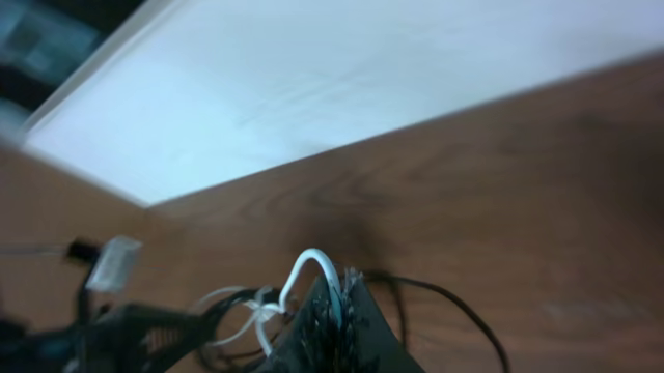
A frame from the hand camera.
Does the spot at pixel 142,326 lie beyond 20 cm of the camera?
Yes
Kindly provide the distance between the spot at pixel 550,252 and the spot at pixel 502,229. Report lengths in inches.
About 2.2 in
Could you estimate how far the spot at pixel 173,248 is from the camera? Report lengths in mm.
About 853 mm
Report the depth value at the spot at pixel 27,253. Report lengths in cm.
About 82.8 cm
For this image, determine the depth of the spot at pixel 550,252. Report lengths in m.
About 0.367 m
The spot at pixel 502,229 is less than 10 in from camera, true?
No
